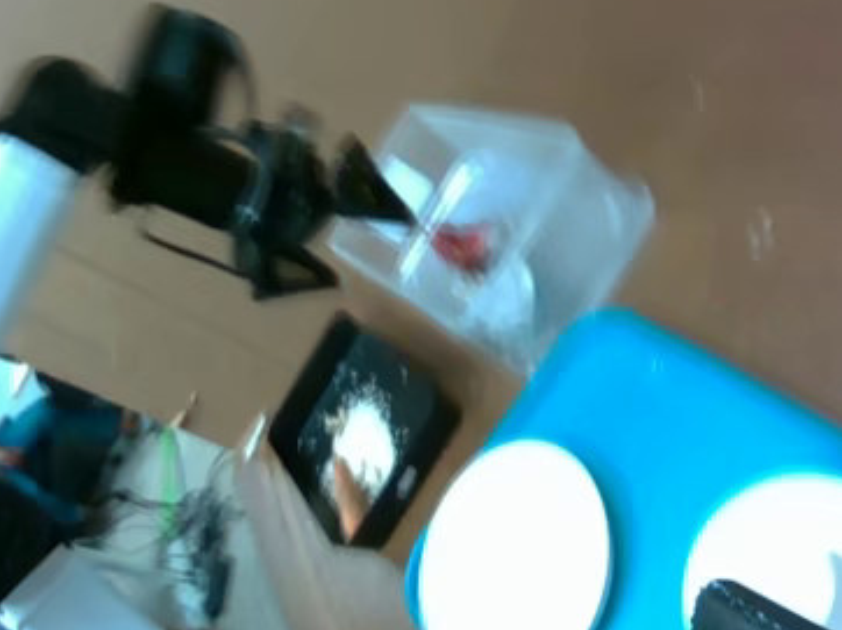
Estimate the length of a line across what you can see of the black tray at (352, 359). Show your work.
Physical size ≈ 19.3 cm
Edge pixels: (311, 507), (405, 357)
Apparent size = √((405 − 311)² + (507 − 357)²) = 177 px
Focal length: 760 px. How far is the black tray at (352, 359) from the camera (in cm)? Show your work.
Depth = focal length × physical size ÷ apparent size = 760 × 19.3 ÷ 177 = 82.9 cm
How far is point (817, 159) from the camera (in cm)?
52.9
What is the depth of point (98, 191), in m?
0.85
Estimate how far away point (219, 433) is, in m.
1.00
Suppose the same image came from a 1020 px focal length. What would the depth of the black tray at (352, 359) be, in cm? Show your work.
Depth = focal length × physical size ÷ apparent size = 1020 × 19.3 ÷ 177 = 111.2 cm
